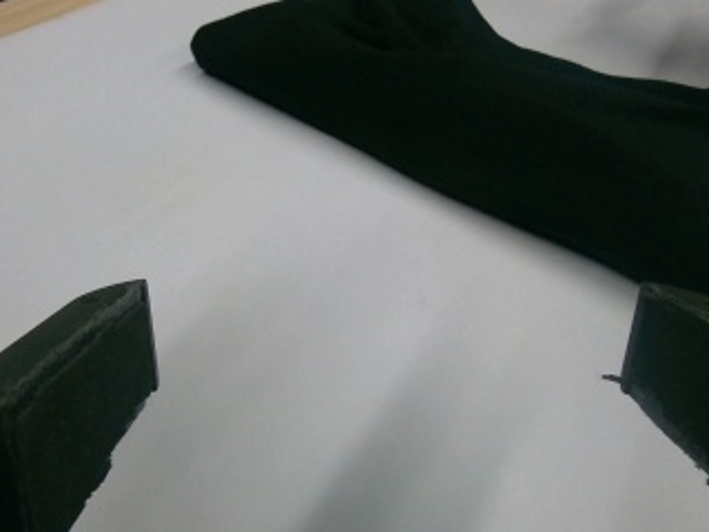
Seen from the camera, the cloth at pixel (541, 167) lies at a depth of 24.6cm.
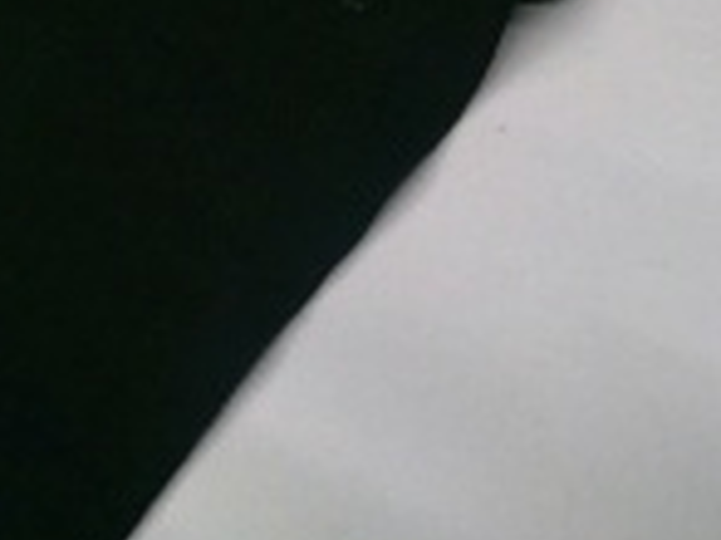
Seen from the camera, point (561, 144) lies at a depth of 22.4cm.
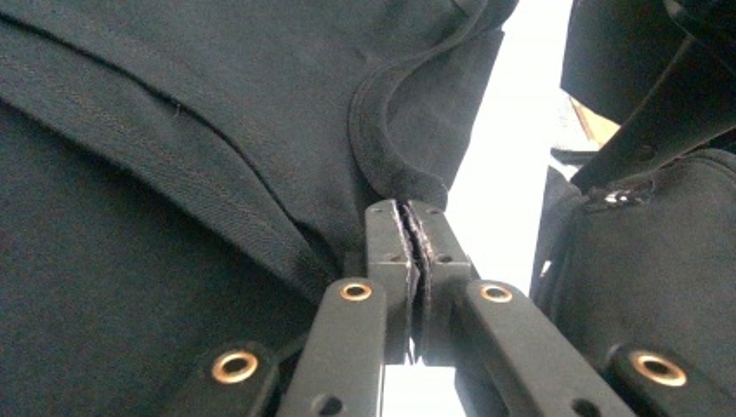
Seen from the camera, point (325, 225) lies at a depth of 12.9cm.
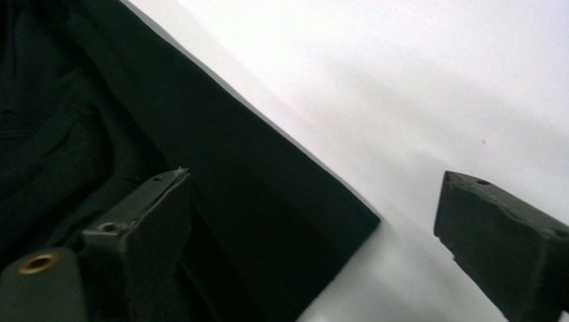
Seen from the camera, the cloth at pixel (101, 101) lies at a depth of 16.4cm.
